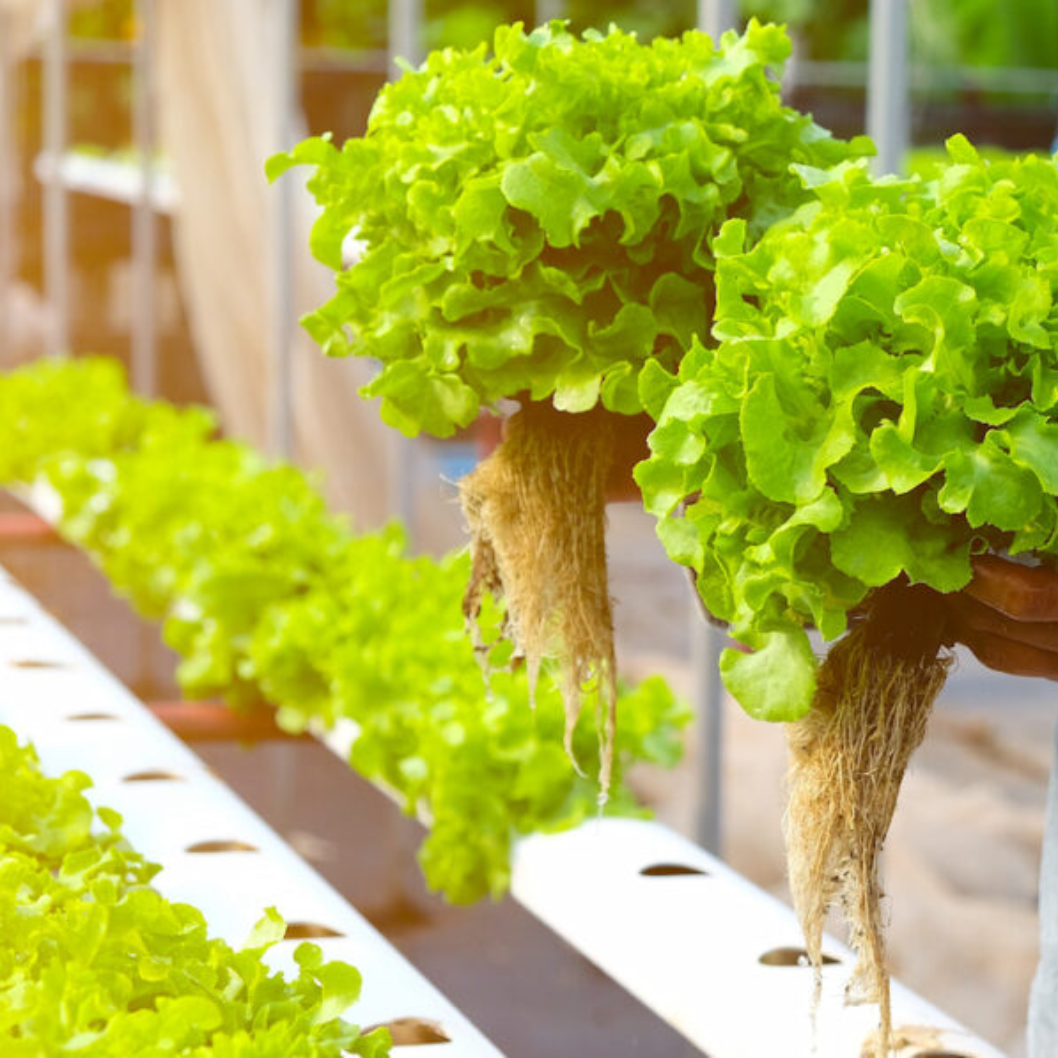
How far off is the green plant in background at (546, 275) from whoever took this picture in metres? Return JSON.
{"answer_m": 1.44}
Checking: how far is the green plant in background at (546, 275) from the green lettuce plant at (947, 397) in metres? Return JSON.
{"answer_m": 0.30}
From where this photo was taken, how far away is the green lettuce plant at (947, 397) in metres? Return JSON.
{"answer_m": 1.22}
